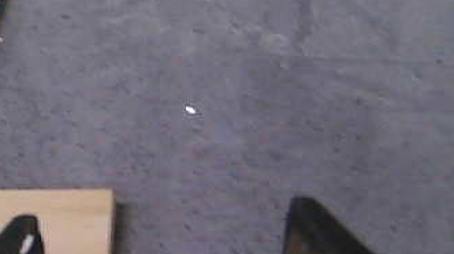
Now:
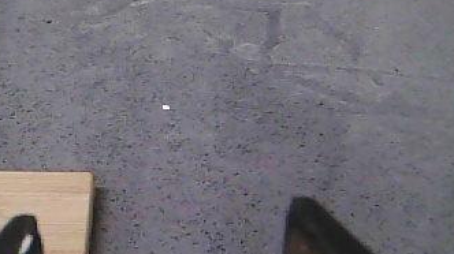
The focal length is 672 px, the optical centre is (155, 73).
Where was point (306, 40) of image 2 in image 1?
[339, 29]
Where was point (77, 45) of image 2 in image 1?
[96, 43]
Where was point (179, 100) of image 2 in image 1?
[205, 101]
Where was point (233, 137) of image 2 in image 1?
[262, 142]
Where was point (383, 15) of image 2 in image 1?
out of view
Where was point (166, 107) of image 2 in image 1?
[191, 109]
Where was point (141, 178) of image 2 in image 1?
[165, 191]
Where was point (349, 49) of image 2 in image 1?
[386, 38]
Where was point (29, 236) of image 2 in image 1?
on the gripper
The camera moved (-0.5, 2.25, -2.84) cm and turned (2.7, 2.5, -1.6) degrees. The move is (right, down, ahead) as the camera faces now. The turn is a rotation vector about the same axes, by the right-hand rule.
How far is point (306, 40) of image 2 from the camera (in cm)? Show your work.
Match in image 1: (339, 29)
Lens distortion: small
With the camera's turn undone = (339, 29) rotated by (-2.7, -2.5, 1.6) degrees = (308, 66)
Parallax in y = 66 - 40 = 26 px
Pixels from centre = 66 - 73 = -7 px
Depth = (focal length * move down - pixels from centre * move ahead) / parallax = (672 * 2.25 - (-7) * (-2.84)) / 26 = (1512 - 19.88) / 26 = 1492.12 / 26 = 57.4 cm
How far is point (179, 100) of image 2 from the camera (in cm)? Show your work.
Match in image 1: (205, 101)
Lens distortion: small
With the camera's turn undone = (205, 101) rotated by (-2.7, -2.5, 1.6) degrees = (174, 134)
Parallax in y = 134 - 100 = 34 px
Pixels from centre = 134 - 73 = 61 px
Depth = (focal length * move down - pixels from centre * move ahead) / parallax = (672 * 2.25 - 61 * (-2.84)) / 34 = (1512 - (-173.24)) / 34 = 1685.24 / 34 = 49.6 cm
